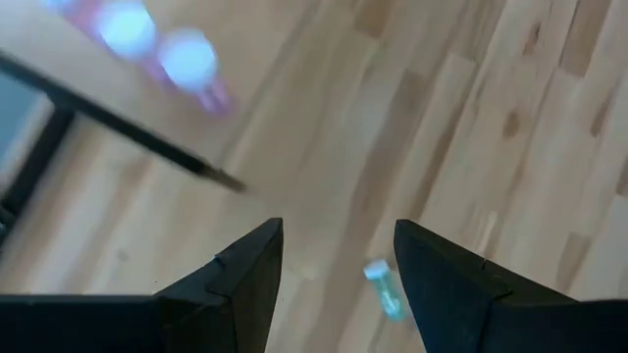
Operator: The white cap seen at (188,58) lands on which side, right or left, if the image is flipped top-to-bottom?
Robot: left
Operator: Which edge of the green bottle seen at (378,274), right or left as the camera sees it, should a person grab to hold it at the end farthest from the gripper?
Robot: right
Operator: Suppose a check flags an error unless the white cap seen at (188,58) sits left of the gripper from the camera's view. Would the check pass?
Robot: yes
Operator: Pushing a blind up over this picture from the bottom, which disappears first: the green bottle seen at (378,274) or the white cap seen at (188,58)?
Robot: the green bottle
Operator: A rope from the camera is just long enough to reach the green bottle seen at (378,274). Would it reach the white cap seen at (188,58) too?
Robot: yes
